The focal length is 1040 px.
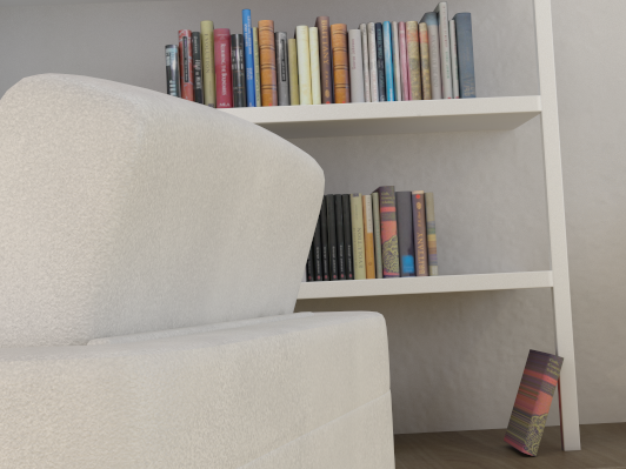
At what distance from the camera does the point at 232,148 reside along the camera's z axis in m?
1.16

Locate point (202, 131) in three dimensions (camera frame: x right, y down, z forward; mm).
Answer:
(-115, -108, 1081)

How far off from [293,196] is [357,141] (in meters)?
1.82

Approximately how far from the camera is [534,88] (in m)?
3.24

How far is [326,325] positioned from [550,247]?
1630 millimetres

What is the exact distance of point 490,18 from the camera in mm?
3239

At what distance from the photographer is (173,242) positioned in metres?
1.07

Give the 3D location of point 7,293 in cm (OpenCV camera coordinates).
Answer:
(-29, 6, 97)

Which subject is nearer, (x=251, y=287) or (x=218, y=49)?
(x=251, y=287)

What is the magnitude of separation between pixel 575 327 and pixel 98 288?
2.47 meters

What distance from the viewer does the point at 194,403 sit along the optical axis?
87 cm

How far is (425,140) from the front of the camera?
3.21 m

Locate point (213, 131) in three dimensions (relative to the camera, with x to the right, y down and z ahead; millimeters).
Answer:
(-106, -111, 1109)

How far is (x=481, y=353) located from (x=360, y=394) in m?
1.90

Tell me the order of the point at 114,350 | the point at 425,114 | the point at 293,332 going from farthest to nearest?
the point at 425,114 > the point at 293,332 > the point at 114,350

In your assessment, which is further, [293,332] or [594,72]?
[594,72]

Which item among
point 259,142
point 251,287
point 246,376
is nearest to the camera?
point 246,376

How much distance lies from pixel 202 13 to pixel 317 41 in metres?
0.54

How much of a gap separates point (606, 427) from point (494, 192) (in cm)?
77

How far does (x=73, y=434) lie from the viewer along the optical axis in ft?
2.66

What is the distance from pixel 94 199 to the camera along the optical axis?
95cm

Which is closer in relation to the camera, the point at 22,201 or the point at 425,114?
the point at 22,201

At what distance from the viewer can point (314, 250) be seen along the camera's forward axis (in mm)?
2773
